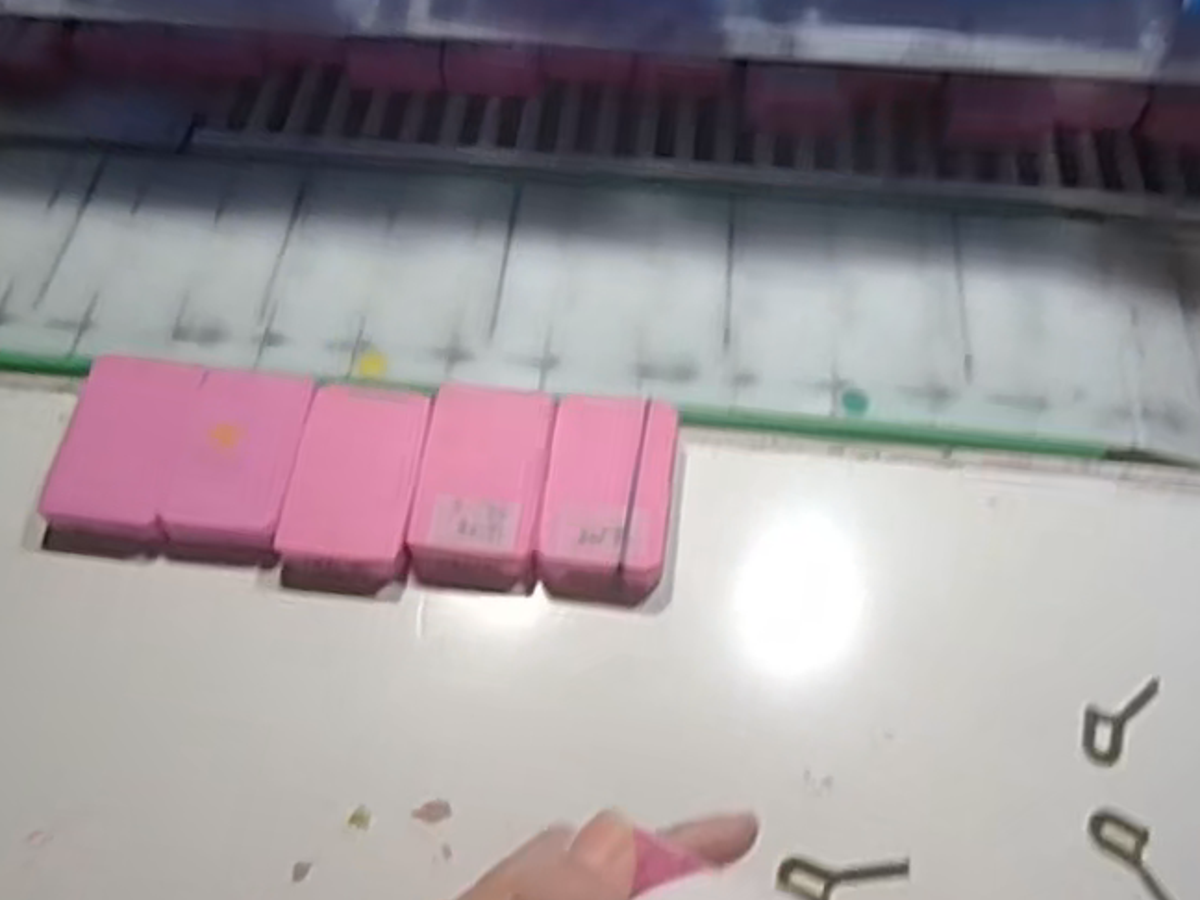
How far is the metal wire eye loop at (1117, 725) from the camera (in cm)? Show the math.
Edge pixels: (1153, 675), (1099, 767)
Actual size ≈ 3.6 cm
Size in pixels = √((1153 - 1099)² + (767 - 675)²) = 107 px
Focal length ≈ 1110 px
Distance from the camera = focal length · actual size / size in pixels = 1110 · 3.6 / 107 = 37.3 cm
